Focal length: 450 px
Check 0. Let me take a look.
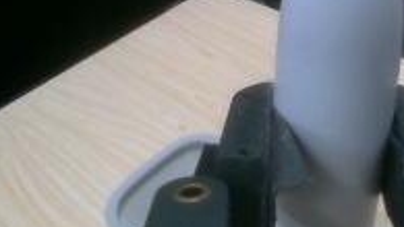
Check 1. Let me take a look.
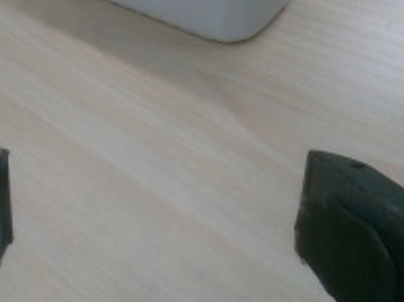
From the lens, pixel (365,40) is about 25 centimeters away.
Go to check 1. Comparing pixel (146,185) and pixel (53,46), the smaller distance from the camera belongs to pixel (146,185).
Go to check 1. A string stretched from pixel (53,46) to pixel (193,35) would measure 8 centimeters.
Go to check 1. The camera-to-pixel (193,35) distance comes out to 25 centimeters.
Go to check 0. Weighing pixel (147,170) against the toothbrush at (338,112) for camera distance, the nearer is the toothbrush at (338,112).
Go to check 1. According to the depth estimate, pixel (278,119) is 22 centimeters from the camera.
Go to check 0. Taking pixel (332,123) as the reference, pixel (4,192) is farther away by 35 centimeters.
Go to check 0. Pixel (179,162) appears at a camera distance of 27 centimeters.
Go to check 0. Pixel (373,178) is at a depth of 9 centimeters.
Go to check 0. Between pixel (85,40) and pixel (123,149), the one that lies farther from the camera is pixel (85,40).
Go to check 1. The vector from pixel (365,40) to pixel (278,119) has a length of 7 centimeters.
